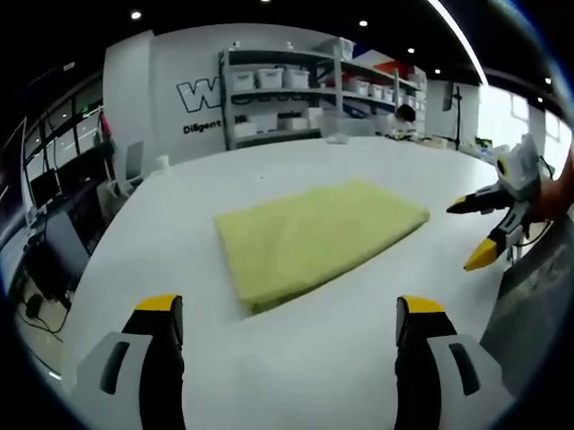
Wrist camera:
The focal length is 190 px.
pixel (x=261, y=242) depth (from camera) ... 10.6in.
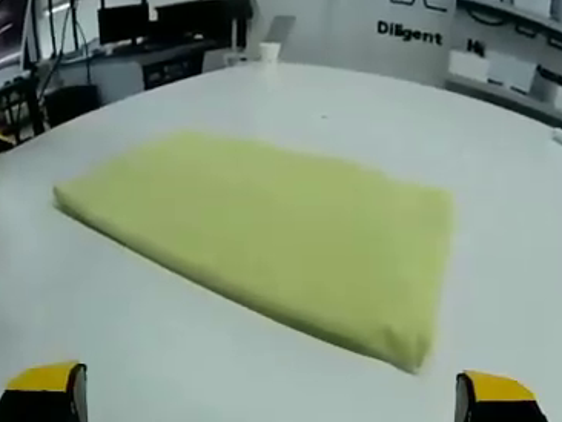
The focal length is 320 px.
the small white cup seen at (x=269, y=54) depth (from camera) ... 37.6in.
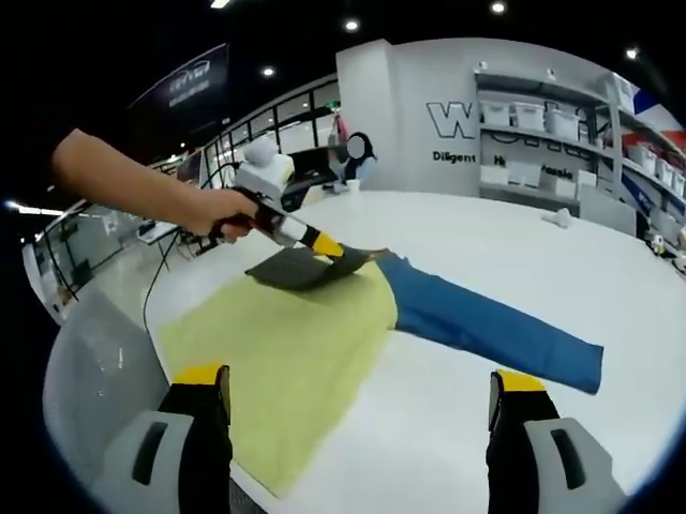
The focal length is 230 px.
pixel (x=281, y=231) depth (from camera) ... 10.5in.
